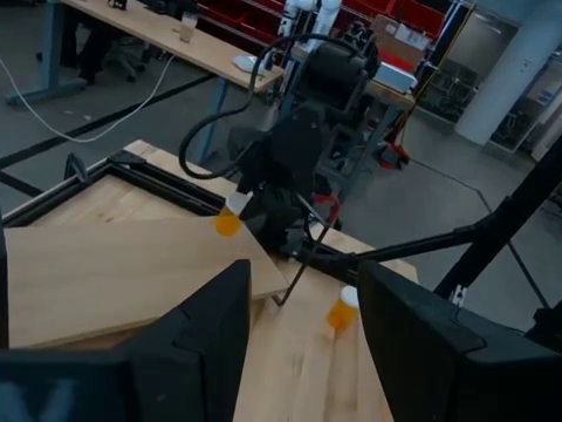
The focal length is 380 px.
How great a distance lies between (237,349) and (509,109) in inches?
245.14

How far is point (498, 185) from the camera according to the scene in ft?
16.49

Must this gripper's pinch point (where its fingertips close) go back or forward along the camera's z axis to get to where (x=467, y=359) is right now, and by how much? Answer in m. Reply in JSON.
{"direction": "back", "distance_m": 0.051}

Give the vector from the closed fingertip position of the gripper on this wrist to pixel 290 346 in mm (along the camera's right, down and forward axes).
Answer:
(7, 193, 486)

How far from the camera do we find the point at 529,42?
15.567ft

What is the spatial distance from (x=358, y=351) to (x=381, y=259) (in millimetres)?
185

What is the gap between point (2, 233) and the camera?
1.067 feet

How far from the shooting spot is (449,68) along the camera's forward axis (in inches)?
205.78

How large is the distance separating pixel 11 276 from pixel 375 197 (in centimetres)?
319.3

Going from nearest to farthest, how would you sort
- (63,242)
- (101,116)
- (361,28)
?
(63,242) < (361,28) < (101,116)

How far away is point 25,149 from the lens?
82.11 inches

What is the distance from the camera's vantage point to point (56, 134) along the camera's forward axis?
231.6cm

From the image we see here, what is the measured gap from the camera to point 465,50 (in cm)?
509.9

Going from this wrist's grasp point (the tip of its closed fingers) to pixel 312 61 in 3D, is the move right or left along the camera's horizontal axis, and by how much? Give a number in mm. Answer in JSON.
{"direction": "right", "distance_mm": 30}

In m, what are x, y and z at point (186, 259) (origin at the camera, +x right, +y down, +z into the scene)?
(-0.149, 0.077, 0.597)

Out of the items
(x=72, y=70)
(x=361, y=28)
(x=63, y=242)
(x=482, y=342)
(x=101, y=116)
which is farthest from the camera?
(x=72, y=70)

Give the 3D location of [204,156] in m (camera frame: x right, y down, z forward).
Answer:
(-0.540, -0.382, 2.664)

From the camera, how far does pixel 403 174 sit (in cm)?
424.3

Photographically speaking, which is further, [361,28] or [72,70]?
[72,70]

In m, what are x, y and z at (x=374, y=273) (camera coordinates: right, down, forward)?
(0.023, 0.016, 0.095)

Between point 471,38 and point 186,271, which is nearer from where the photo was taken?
point 186,271

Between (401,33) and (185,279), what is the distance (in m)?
2.62

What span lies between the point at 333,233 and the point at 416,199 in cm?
306.8

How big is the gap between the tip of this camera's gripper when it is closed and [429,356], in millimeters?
45

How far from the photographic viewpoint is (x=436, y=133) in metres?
5.59

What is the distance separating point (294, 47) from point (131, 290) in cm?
207.1
